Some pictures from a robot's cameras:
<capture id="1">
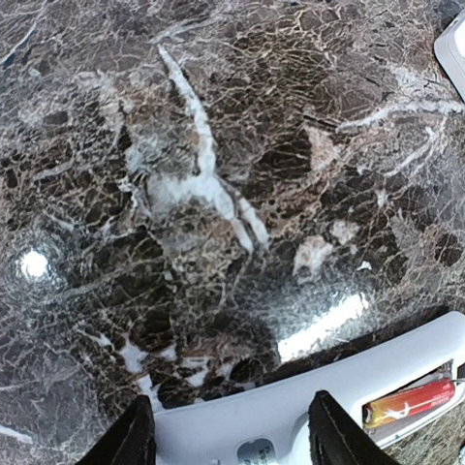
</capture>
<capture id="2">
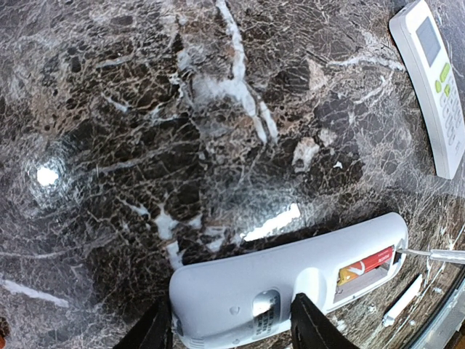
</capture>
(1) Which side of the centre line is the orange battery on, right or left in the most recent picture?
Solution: Right.
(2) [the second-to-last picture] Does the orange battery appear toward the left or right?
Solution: Right.
